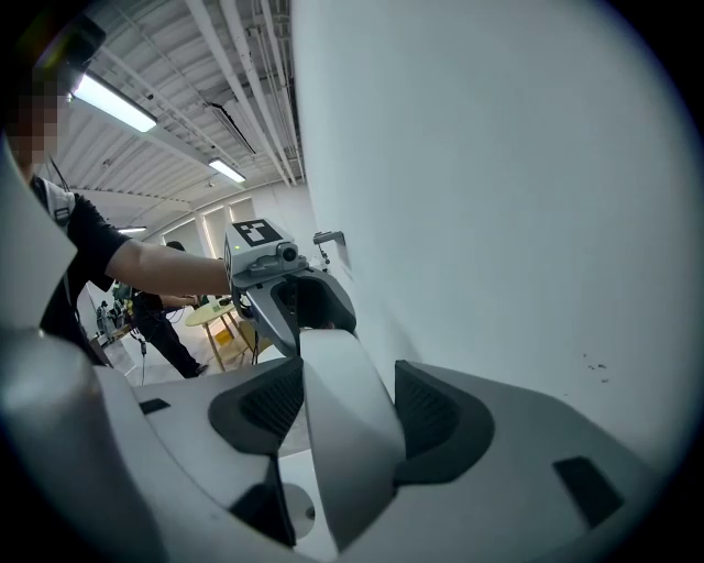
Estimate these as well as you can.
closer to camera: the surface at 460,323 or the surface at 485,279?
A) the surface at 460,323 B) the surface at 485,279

B

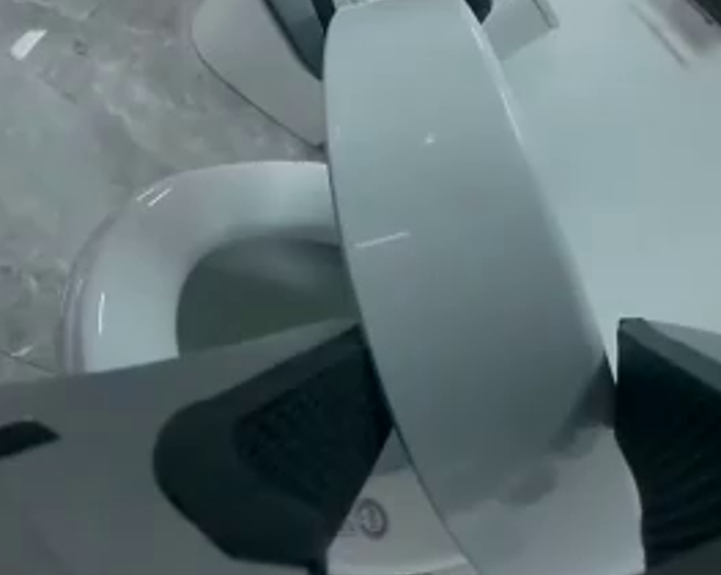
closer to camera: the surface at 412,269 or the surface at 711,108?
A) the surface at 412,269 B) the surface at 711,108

A

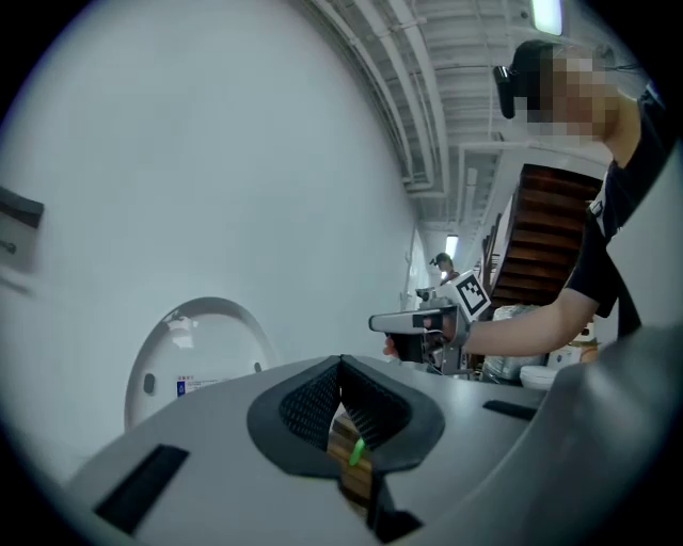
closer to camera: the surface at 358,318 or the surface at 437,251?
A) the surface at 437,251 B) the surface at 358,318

B

